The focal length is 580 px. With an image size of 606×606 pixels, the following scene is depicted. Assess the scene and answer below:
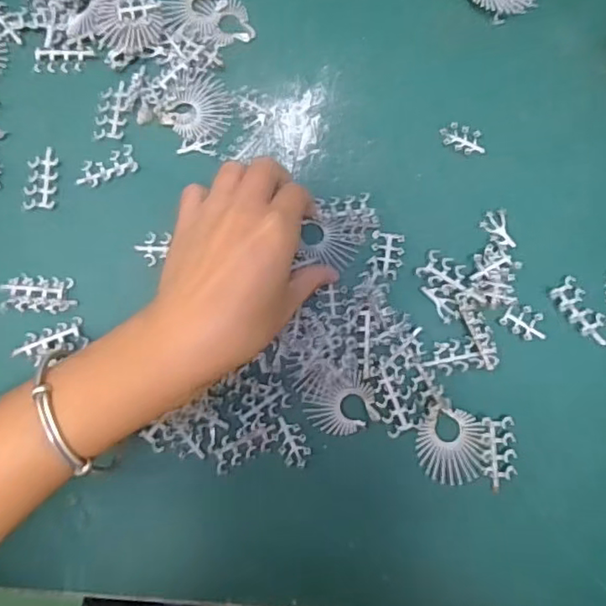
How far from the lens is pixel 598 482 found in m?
0.345

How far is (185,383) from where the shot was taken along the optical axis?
26.8cm

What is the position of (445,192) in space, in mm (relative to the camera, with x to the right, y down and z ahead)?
(88, -69, 362)

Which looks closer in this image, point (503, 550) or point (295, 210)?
point (295, 210)

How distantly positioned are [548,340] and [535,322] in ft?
0.042

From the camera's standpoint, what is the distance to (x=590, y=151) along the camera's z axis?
0.374 meters

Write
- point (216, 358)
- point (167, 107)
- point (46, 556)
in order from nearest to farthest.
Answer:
point (216, 358), point (46, 556), point (167, 107)

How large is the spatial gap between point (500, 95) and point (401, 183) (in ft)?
0.293

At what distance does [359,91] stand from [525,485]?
0.256 meters

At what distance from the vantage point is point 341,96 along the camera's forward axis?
369 mm

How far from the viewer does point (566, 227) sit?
36.5 cm

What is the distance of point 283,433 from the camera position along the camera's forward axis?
0.336m

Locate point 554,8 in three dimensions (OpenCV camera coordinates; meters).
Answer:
(0.168, -0.197, 0.385)

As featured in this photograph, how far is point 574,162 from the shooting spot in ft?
1.219

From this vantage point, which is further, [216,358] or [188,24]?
[188,24]

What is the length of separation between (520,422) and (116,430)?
0.735ft

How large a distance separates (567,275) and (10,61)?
375mm

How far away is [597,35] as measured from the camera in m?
0.387

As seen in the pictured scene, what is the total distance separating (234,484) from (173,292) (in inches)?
4.84

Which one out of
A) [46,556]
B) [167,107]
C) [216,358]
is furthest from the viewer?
[167,107]

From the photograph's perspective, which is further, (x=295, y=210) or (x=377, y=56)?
(x=377, y=56)

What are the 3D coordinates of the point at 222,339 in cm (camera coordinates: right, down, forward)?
(-3.8, 1.7, 26.9)

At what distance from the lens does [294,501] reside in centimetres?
33.4
